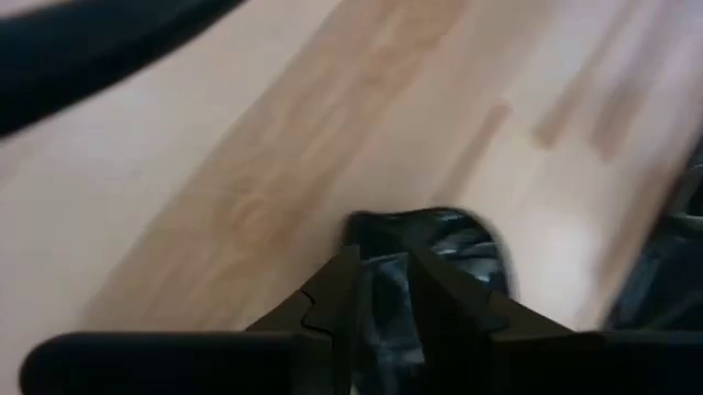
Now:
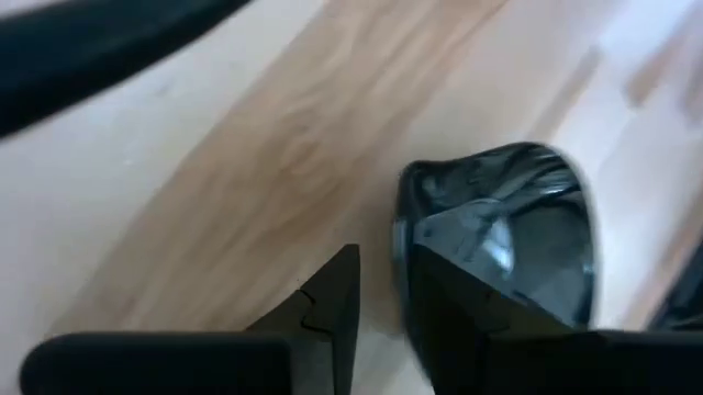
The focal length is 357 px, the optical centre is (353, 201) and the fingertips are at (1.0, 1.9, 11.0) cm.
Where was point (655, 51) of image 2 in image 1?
[560, 98]
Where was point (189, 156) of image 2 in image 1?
[152, 221]
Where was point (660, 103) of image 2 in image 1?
[571, 142]
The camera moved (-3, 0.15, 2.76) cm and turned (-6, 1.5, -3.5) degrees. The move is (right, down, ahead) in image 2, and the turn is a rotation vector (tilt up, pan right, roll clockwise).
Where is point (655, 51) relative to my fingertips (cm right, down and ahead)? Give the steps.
Match in image 1: (560, 98)
Lens distortion: small
Corrected for the turn = (560, 98) rotated by (6, -1.5, 3.5) degrees = (562, 71)
Shift in x = 562 − 655 = -93 px
Pixels from centre = 562 − 353 = 209 px
Depth = (focal length × move right − pixels from centre × move ahead) ÷ shift = (357 × (-3) − 209 × 2.76) ÷ (-93) = (-1071 − 576.84) ÷ (-93) = -1647.84 ÷ (-93) = 17.7 cm
Right of the camera ≈ 15.2 cm
Down from the camera ≈ -7.6 cm
Offset = (right, down, depth) − fingertips = (15.2, -7.6, 17.7) − (1.0, 1.9, 11.0) = (14.2, -9.5, 6.7) cm
Would closing now pinch that exact spot? no
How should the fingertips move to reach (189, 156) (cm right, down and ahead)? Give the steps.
Match in image 1: (152, 221)
Lens distortion: small
Corrected for the turn = (152, 221) rotated by (6, -1.5, 3.5) degrees = (139, 171)
Shift in x = 139 − 189 = -50 px
Pixels from centre = 139 − 353 = -214 px
Depth = (focal length × move right − pixels from centre × move ahead) ÷ shift = (357 × (-3) − (-214) × 2.76) ÷ (-50) = (-1071 − (-590.64)) ÷ (-50) = -480.36 ÷ (-50) = 9.6 cm
Right of the camera = (x − centre x) × depth ÷ focal length = (189 − 353) × 9.6 ÷ 357 = -4.4 cm
Down from the camera = (y − centre y) × depth ÷ focal length = (156 − 201) × 9.6 ÷ 357 = -1.2 cm
Offset = (right, down, depth) − fingertips = (-4.4, -1.2, 9.6) − (1.0, 1.9, 11.0) = (-5.4, -3.1, -1.4) cm
Would closing now pinch that exact spot? no
